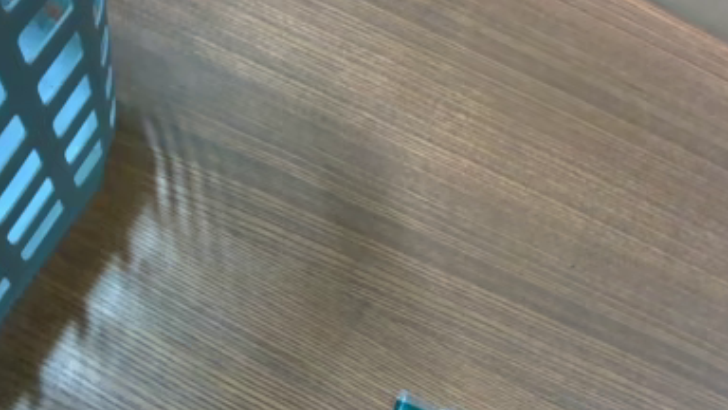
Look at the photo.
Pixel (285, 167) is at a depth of 13 inches.
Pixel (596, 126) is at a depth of 15 inches.
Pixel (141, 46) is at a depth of 14 inches.
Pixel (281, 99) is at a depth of 14 inches.
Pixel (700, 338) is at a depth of 13 inches.
